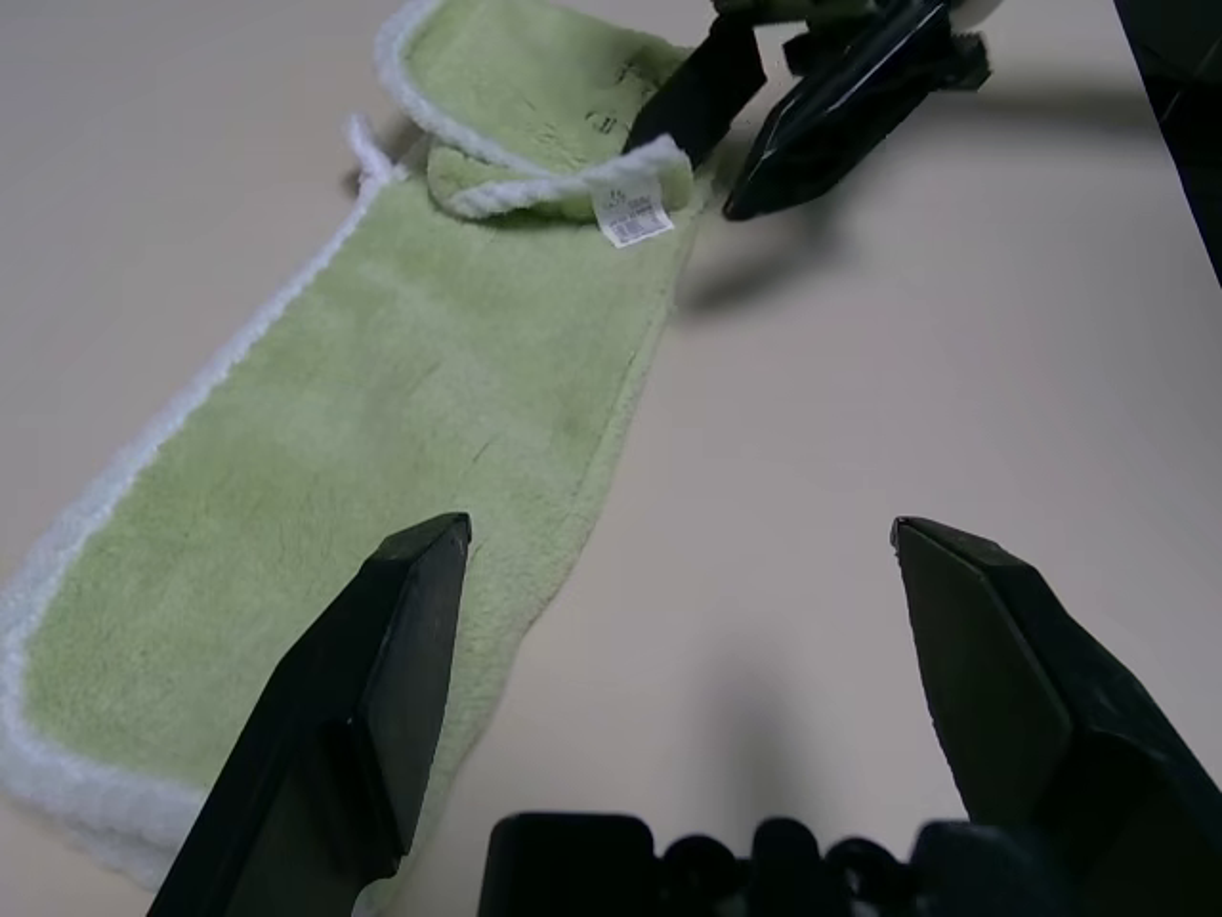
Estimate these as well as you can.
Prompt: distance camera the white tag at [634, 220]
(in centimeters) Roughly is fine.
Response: 29

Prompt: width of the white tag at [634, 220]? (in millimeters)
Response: 26

